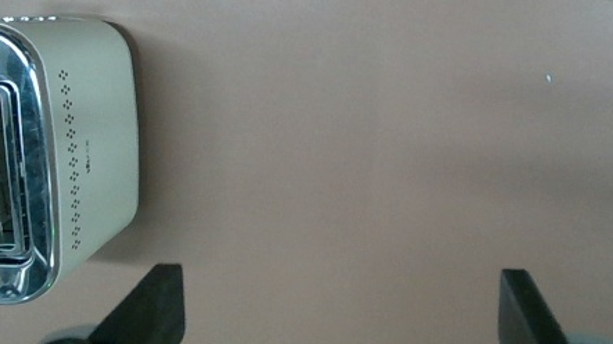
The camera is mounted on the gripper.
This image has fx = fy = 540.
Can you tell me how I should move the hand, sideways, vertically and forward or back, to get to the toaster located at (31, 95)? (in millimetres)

It's 279 millimetres left, 37 millimetres up and 287 millimetres forward.

